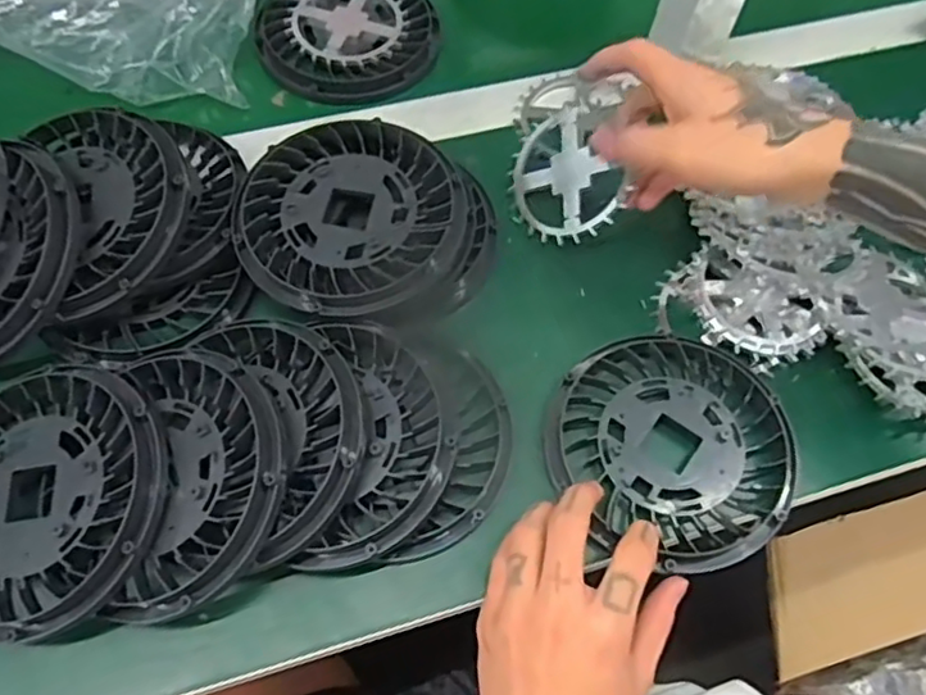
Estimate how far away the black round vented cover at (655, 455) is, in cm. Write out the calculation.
Endpoints: (544, 455), (797, 455)
Real size: about 13.9 cm
Apparent size = 797 - 544 = 253 px
Focal length: about 740 px
Depth = focal length * real size / apparent size = 740 * 13.9 / 253 = 40.7 cm
